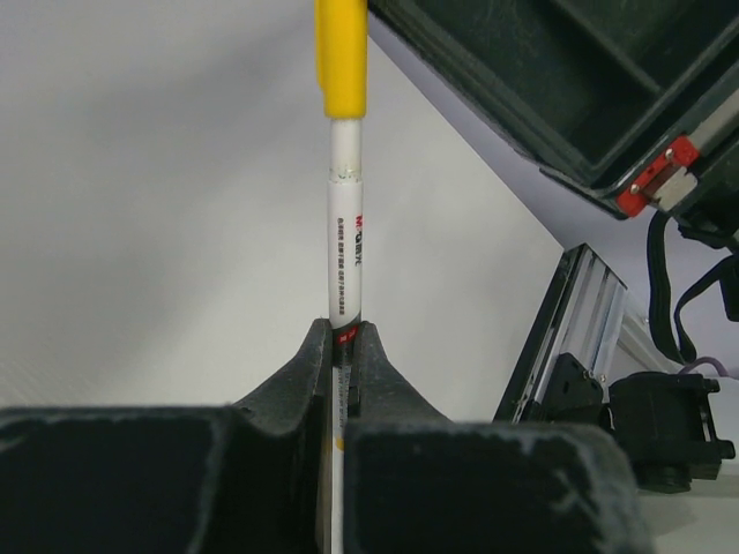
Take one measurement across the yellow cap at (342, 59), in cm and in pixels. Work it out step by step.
True size ~ 1.3 cm
Edges: (316, 59), (366, 59)
Size in the image = 366 - 316 = 50 px
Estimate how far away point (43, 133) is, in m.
0.310
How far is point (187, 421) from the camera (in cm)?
3.5
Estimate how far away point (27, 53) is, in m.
0.325
